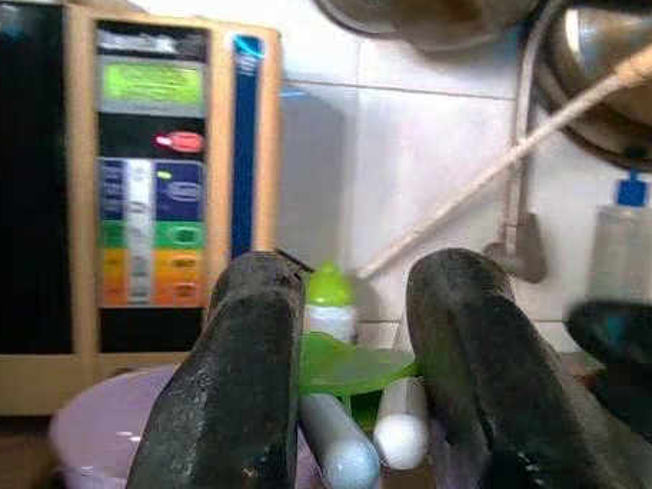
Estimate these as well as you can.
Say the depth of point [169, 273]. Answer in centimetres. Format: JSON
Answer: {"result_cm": 39.0}
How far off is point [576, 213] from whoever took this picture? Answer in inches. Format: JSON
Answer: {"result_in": 25.0}
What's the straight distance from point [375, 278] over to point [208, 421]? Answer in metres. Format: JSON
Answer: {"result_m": 0.541}
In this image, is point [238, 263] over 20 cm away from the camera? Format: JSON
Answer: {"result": false}
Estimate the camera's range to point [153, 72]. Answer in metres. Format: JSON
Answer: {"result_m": 0.371}
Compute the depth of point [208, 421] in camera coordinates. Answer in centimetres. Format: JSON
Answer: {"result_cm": 6.1}
